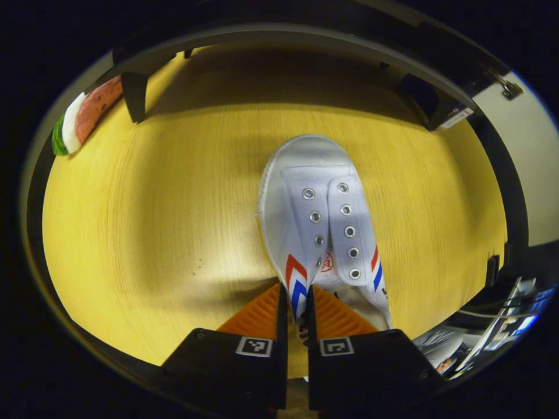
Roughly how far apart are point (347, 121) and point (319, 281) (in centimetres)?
19.6

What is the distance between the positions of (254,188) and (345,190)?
0.255 ft

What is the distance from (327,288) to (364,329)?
6.1cm

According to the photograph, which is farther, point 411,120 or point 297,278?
point 411,120

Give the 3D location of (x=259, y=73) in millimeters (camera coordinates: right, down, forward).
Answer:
(-34, -217, 194)

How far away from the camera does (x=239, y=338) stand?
65 millimetres

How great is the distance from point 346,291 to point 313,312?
1.95 inches

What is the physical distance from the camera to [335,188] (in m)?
0.14

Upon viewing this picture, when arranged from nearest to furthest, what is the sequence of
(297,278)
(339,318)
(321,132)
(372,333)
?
(372,333) < (339,318) < (297,278) < (321,132)

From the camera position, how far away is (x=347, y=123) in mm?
185

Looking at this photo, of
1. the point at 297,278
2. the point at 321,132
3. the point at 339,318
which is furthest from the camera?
the point at 321,132

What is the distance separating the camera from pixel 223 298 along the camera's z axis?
0.14m

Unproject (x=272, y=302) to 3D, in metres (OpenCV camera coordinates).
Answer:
(-0.006, 0.069, 0.108)

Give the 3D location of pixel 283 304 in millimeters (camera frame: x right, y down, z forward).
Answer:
(1, 71, 107)

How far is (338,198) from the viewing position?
13.7 cm

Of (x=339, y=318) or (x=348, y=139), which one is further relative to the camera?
(x=348, y=139)

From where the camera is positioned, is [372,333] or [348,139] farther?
[348,139]

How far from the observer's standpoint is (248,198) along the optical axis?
0.16 metres

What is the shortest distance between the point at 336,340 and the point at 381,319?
9.8cm

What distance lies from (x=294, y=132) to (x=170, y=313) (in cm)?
24.2

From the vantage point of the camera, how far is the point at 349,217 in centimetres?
13.5

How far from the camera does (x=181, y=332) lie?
13.0cm

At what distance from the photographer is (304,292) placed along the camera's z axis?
0.394 feet
